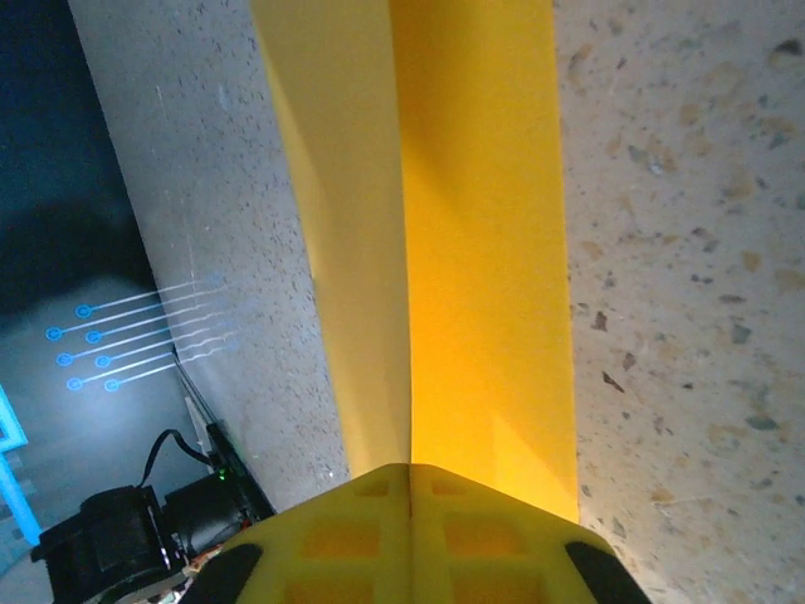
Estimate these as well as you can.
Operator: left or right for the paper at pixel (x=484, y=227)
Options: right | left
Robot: right
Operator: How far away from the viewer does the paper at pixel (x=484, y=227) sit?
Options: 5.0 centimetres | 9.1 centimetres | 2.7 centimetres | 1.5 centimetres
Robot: 9.1 centimetres
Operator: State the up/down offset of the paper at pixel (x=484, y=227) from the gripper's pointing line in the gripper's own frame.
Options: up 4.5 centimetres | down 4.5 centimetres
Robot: up 4.5 centimetres
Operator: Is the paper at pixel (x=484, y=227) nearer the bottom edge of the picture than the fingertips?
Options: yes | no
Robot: no
